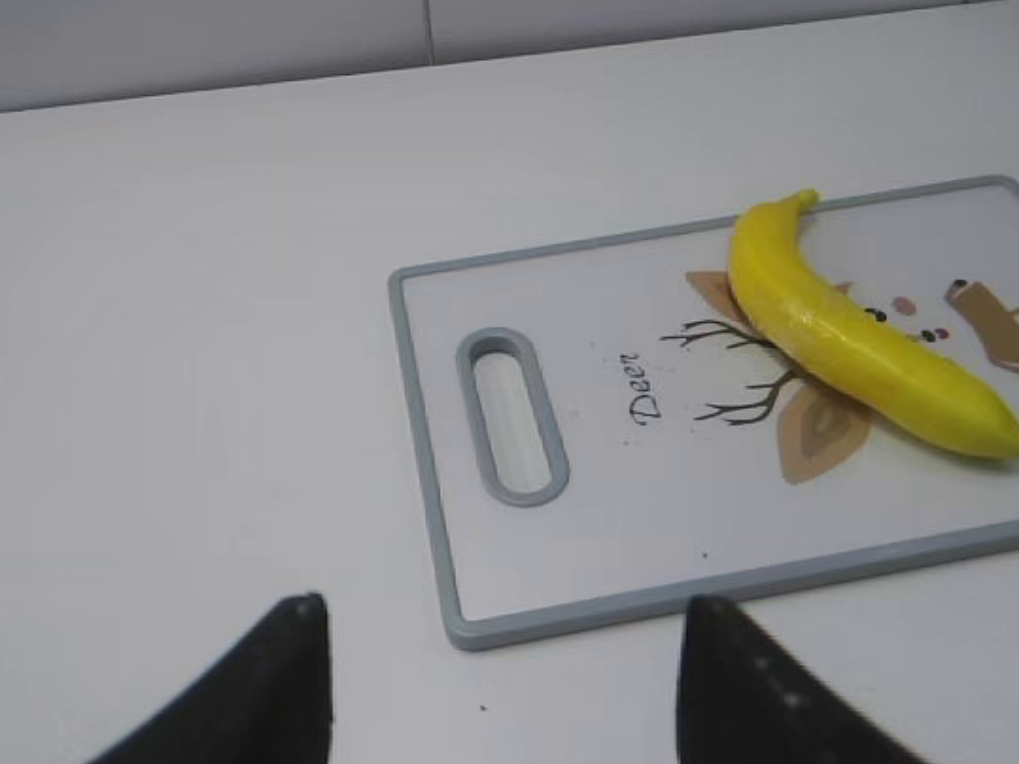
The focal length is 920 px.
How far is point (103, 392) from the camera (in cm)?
47.4
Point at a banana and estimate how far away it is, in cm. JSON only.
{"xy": [857, 354], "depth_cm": 41.3}
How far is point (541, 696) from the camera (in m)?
0.363
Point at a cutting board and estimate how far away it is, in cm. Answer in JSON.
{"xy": [626, 456], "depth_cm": 42.8}
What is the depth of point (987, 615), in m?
0.378
